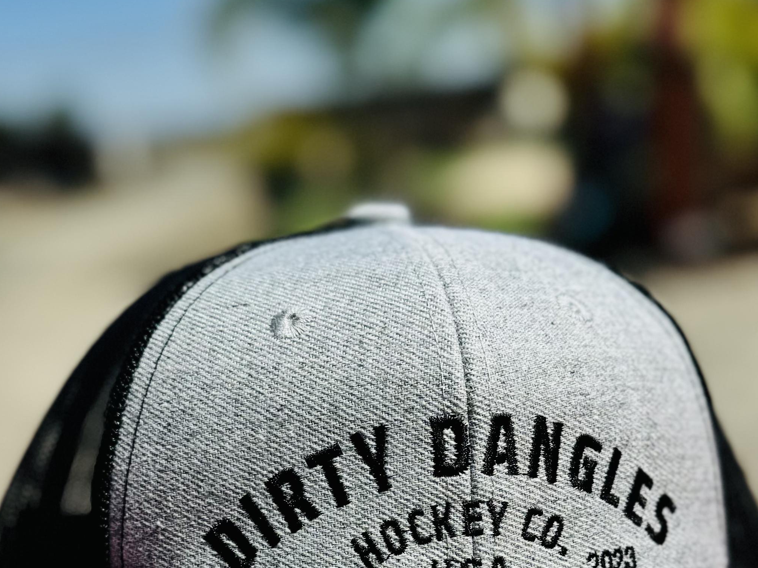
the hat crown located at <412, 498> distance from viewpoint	45 centimetres
